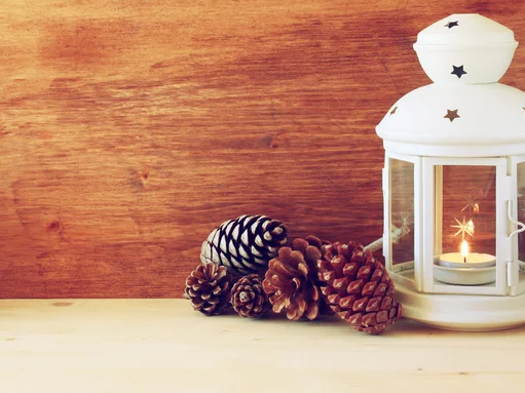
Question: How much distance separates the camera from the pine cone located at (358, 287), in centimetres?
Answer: ~81.2 centimetres

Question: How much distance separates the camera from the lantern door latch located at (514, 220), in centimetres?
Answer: ~81.8 centimetres

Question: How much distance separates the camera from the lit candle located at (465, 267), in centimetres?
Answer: ~83.0 centimetres

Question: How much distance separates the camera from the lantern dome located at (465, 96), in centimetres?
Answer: ~82.0 centimetres

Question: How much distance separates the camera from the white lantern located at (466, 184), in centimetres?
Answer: ~84.7 centimetres

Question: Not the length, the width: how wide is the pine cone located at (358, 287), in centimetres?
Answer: ~4.2 centimetres

